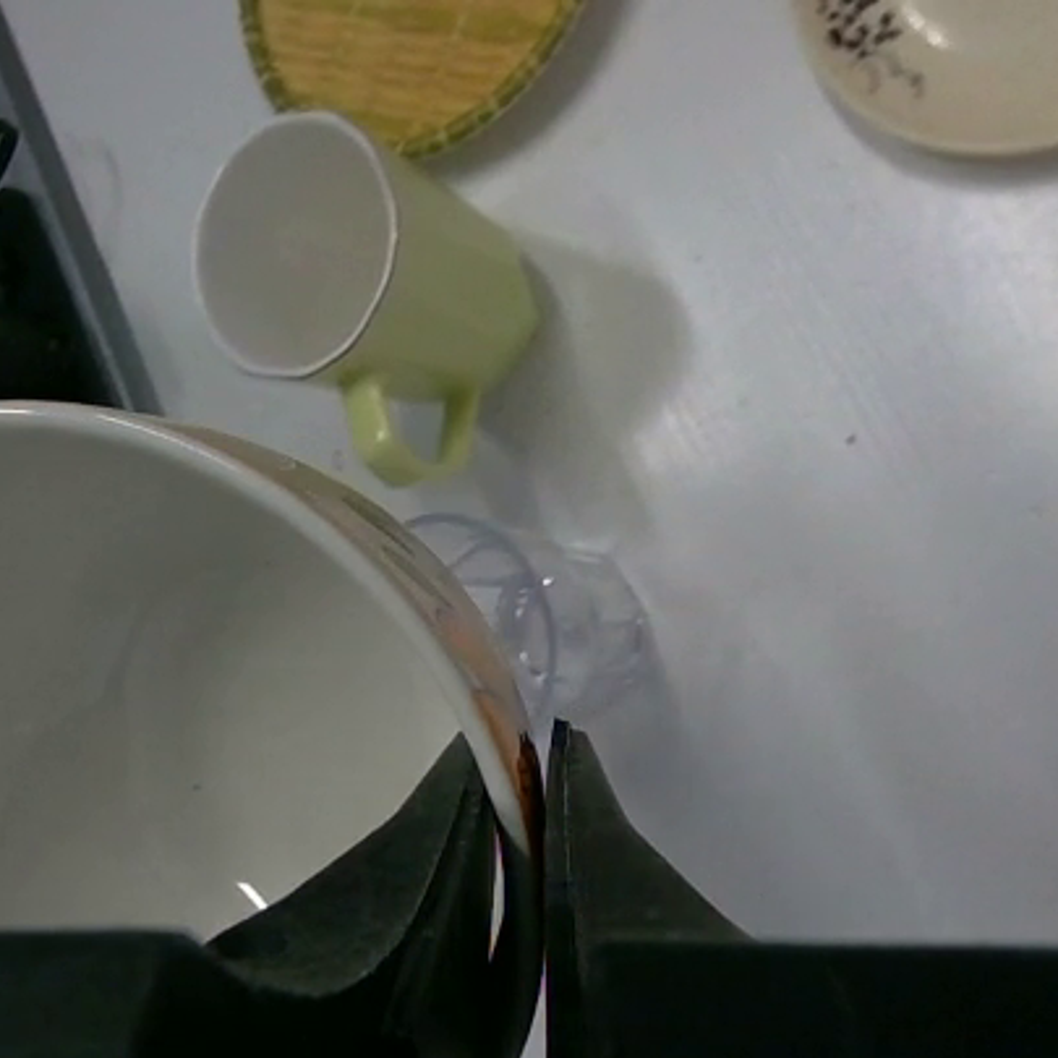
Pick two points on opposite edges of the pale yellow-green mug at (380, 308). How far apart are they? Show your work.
Physical size ≈ 11.3 cm
Opposite edges: (212, 186), (486, 386)
Size in the image = √((486 - 212)² + (386 - 186)²) = 339 px
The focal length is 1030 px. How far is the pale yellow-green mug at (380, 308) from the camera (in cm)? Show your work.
Distance from the camera = focal length × physical size / size in the image = 1030 × 11.3 / 339 = 34.3 cm
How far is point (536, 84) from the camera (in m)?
0.40
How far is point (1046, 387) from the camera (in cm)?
32.2
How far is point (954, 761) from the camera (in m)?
0.34
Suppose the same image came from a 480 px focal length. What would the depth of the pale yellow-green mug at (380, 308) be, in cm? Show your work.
Distance from the camera = focal length × physical size / size in the image = 480 × 11.3 / 339 = 16.0 cm
